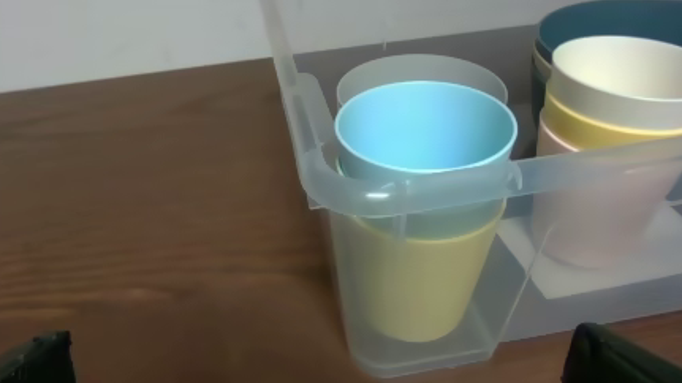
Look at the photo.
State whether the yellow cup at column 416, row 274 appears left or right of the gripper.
right
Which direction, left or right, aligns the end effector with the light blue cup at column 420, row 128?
right
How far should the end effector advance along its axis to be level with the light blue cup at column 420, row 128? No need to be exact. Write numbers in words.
seven inches
